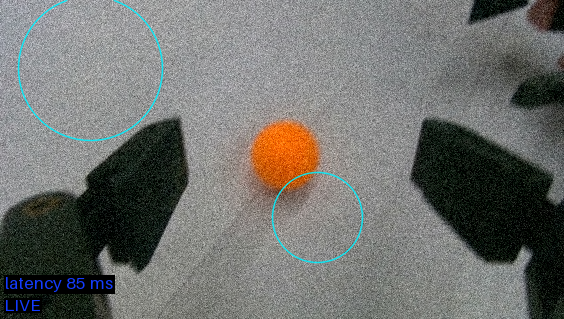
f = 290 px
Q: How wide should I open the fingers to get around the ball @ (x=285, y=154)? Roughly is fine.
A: 38 mm
